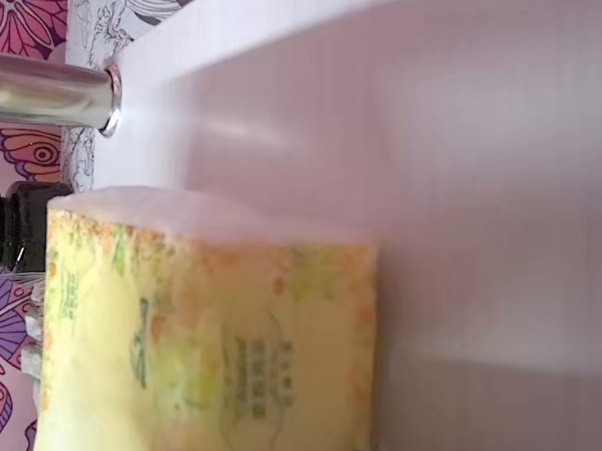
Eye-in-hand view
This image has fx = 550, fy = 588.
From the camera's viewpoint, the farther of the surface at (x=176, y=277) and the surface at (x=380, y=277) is the surface at (x=380, y=277).
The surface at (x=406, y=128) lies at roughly 11.0 centimeters from the camera.
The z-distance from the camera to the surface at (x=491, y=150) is 9.8 centimeters.
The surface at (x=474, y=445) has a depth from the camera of 10.0 centimeters.
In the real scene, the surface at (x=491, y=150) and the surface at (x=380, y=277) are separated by 3.1 centimeters, point to point.
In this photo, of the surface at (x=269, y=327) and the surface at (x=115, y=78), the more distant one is the surface at (x=115, y=78).
